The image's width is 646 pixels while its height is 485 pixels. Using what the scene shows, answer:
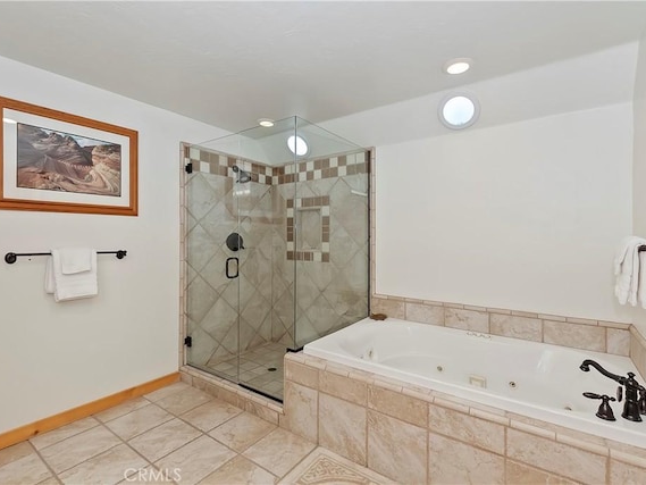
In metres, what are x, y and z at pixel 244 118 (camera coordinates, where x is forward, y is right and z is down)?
(2.83, -0.70, -1.12)

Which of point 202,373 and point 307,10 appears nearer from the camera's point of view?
point 307,10

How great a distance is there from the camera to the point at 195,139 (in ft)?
9.44

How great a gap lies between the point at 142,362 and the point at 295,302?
51.4 inches

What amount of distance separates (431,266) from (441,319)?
423 millimetres

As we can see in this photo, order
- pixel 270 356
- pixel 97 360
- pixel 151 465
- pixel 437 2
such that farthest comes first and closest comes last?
pixel 270 356 → pixel 97 360 → pixel 151 465 → pixel 437 2

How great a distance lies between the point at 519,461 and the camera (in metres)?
1.25

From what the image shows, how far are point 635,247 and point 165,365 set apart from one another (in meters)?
3.19

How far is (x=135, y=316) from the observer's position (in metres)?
2.47

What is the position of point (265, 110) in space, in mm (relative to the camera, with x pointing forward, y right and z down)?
(2640, -485, -1112)

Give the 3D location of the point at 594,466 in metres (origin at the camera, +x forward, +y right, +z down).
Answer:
(1.12, 0.99, 0.81)

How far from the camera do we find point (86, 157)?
85.9 inches

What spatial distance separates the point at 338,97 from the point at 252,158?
95 cm

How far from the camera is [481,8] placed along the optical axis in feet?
4.69

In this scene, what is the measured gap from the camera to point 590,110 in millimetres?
1889

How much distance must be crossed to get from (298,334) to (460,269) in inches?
52.8

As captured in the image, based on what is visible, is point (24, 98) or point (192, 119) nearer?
point (24, 98)

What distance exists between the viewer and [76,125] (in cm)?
213

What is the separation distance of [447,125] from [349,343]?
177 centimetres

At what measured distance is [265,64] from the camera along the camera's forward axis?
1.92 meters

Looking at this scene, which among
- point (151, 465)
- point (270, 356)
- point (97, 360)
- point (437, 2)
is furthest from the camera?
point (270, 356)

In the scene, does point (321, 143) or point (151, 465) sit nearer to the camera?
point (151, 465)

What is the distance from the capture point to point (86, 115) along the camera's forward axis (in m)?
2.18
